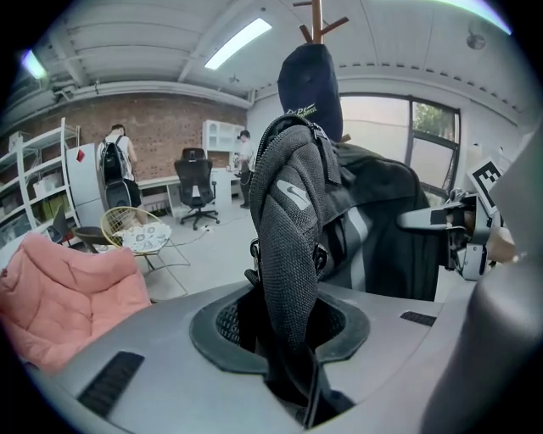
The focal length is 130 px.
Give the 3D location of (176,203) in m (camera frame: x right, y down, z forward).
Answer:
(-1.910, -0.253, 2.127)

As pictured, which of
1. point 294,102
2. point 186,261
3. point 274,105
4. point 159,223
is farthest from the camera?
point 274,105

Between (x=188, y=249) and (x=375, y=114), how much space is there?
3583 mm

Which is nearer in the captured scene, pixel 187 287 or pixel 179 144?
pixel 187 287

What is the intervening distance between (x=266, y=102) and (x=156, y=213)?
360.1 centimetres

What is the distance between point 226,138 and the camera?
8.544 feet

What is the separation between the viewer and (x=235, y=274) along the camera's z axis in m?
1.159

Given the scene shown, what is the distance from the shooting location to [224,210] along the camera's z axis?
2548mm

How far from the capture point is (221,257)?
135.0 cm

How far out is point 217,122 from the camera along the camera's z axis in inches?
89.57

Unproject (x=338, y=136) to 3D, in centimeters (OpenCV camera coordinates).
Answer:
(14.0, -17.8, 24.1)

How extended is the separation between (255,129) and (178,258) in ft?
11.020

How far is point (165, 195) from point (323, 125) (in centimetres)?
307.1

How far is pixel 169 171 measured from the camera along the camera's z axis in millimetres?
2181

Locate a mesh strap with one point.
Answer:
(288, 246)

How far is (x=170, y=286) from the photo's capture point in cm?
88.6

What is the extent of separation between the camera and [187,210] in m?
2.213

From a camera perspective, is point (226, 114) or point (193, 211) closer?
point (193, 211)
